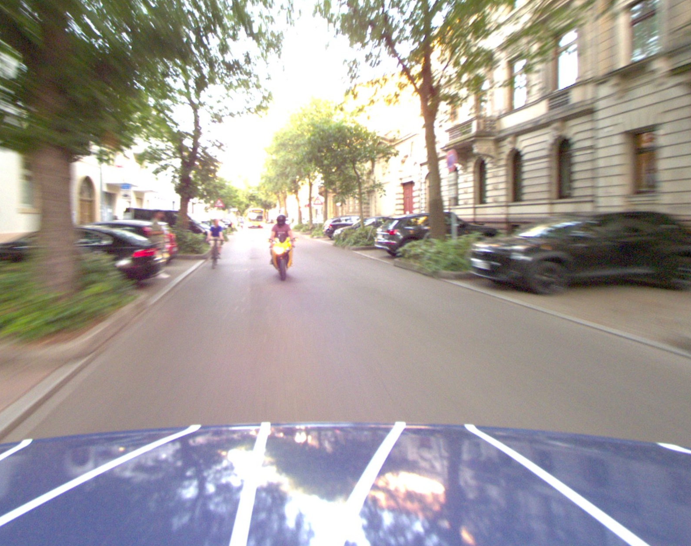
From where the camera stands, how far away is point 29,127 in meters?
4.10

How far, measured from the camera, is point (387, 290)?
9.63m

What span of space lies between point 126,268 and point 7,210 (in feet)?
28.1

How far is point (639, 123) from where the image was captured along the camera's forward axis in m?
12.8

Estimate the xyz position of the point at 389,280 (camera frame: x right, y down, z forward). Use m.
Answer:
(1.02, 0.16, 11.09)

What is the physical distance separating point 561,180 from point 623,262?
8768 millimetres

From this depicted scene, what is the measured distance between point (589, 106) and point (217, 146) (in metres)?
13.6

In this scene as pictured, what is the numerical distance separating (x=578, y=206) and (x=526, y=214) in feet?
8.54

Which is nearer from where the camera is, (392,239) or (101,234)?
(101,234)

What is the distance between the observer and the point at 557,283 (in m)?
8.49

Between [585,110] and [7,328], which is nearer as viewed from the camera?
[7,328]

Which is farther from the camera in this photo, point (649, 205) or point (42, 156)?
point (649, 205)

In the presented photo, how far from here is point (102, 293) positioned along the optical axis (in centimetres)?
524

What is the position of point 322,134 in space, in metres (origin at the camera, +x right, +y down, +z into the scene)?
(-1.19, -6.61, 18.60)

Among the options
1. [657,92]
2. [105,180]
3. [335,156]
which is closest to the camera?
[657,92]

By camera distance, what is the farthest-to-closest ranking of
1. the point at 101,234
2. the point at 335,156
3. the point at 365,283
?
1. the point at 335,156
2. the point at 365,283
3. the point at 101,234

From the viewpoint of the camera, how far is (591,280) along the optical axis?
28.3ft

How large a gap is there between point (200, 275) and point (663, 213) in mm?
12894

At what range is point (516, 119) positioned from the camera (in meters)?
17.9

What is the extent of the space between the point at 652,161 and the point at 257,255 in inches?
545

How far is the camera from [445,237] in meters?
12.7

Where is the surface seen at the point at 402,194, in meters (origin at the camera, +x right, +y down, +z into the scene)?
(3.94, -5.99, 30.93)

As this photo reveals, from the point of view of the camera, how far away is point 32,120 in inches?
160
